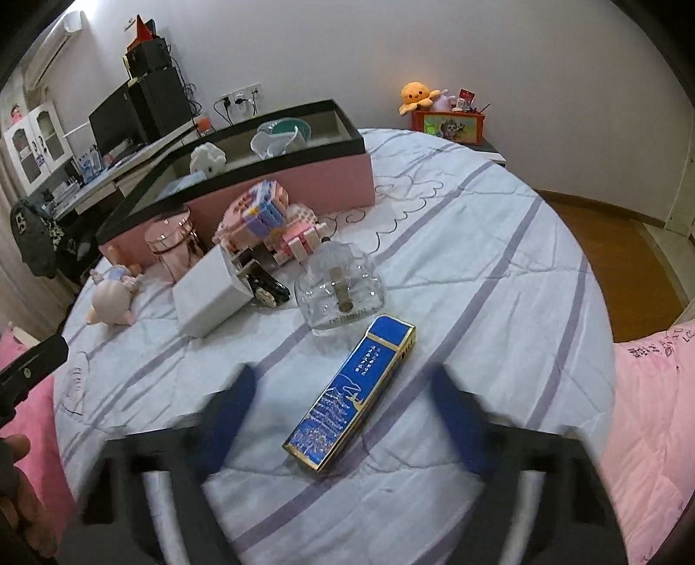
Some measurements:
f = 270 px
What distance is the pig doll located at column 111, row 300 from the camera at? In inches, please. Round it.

6

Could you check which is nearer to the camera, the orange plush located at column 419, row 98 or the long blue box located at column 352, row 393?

long blue box

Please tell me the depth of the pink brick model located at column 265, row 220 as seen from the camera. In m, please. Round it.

0.16

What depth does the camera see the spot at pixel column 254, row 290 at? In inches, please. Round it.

6

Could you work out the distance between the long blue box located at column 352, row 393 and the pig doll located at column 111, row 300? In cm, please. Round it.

21

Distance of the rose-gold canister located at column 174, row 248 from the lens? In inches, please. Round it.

7

